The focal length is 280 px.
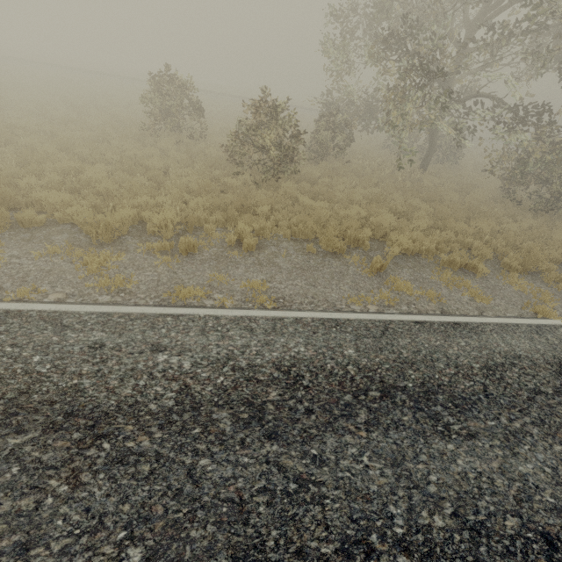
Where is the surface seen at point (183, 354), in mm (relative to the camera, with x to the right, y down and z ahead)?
(-1416, 1060, 4062)

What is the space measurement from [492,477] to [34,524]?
183 inches

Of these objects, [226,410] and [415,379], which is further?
[415,379]

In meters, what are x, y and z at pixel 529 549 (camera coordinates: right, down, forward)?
(2.44, 2.63, 2.76)

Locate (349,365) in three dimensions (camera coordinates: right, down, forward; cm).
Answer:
(105, 131, 433)

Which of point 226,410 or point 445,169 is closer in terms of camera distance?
point 226,410

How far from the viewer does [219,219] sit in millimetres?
8227

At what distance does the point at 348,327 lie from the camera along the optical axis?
507 centimetres

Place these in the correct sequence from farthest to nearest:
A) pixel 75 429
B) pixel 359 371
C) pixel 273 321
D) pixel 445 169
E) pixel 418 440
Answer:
1. pixel 445 169
2. pixel 273 321
3. pixel 359 371
4. pixel 418 440
5. pixel 75 429

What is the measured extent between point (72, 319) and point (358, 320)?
188 inches

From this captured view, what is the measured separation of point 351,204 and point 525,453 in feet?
29.8

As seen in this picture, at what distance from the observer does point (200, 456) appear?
3.00 m

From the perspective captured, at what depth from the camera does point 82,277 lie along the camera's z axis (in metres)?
5.36

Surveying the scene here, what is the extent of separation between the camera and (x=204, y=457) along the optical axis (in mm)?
2998

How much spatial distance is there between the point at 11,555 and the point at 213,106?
30.6 meters

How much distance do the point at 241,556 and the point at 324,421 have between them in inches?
60.4

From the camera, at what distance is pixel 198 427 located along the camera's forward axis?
3.24m

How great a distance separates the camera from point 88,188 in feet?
28.2

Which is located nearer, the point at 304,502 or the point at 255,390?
the point at 304,502

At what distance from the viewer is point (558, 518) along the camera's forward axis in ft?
9.89

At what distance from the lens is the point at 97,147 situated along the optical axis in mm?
11227

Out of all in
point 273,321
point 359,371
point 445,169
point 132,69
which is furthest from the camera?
point 132,69
